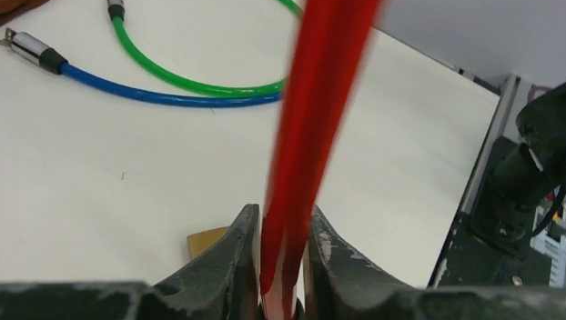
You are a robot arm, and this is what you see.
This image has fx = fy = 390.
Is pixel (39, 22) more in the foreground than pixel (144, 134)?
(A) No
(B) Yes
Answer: A
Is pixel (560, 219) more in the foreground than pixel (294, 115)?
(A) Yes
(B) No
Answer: B
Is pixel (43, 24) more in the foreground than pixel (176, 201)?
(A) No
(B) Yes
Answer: A
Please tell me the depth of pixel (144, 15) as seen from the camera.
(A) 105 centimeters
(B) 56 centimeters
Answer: B
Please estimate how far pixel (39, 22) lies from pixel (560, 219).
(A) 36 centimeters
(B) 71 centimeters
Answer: B
